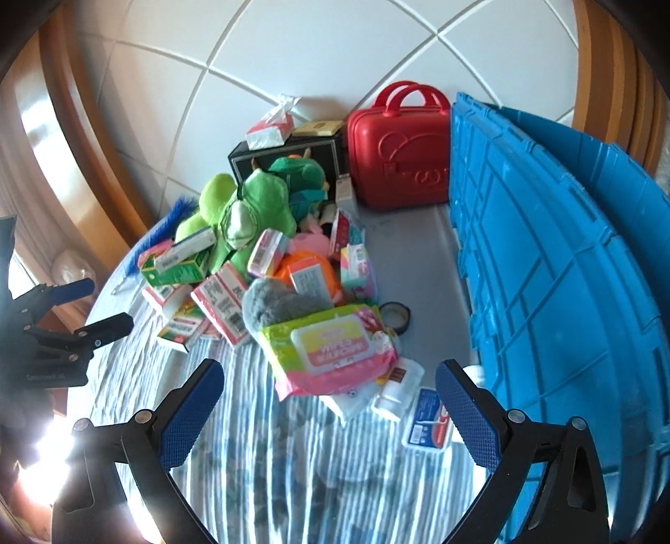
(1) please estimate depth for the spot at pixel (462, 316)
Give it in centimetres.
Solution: 38.5 cm.
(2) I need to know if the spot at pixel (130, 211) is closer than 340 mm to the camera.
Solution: No.
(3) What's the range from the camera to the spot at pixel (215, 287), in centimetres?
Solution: 38.1 cm.
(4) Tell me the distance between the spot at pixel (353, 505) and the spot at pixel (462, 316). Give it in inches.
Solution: 13.0 in.
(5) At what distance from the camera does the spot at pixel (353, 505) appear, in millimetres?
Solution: 243 mm.
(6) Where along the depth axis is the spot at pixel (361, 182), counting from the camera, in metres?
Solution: 0.534 m.
